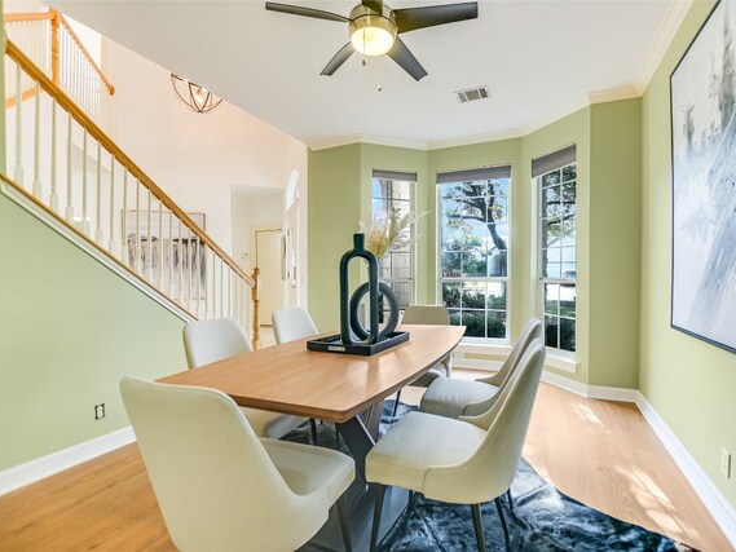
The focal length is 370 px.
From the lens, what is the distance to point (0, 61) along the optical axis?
2.04 m

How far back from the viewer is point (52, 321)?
2225 millimetres

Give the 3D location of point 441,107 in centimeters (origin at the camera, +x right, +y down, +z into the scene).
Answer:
(71, -160, 350)

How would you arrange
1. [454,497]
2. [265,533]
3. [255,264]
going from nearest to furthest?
[265,533]
[454,497]
[255,264]

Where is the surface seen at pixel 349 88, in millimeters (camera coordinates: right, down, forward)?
(-144, -1579, 3127)

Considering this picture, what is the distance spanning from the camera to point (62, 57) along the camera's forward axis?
178 inches

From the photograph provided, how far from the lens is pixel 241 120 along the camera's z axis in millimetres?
6077

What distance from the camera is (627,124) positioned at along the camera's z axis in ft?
9.99

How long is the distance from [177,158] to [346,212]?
337cm

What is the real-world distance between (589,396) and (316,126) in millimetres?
3776

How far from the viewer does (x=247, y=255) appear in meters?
7.50

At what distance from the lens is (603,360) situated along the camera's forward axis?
10.5 ft

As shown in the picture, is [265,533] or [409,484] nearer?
[265,533]

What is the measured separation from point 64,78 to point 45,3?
3154 mm

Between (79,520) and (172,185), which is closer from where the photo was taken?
(79,520)

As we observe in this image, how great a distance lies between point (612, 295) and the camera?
3.14m

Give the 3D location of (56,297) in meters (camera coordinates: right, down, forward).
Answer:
(-1.81, 0.13, 2.25)

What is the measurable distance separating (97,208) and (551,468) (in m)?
3.33

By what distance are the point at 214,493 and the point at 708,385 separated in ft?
7.35

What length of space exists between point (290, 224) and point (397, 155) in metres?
2.34

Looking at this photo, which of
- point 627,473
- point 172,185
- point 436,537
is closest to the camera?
point 436,537

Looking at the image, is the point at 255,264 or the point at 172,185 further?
the point at 255,264

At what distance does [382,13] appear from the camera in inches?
72.1
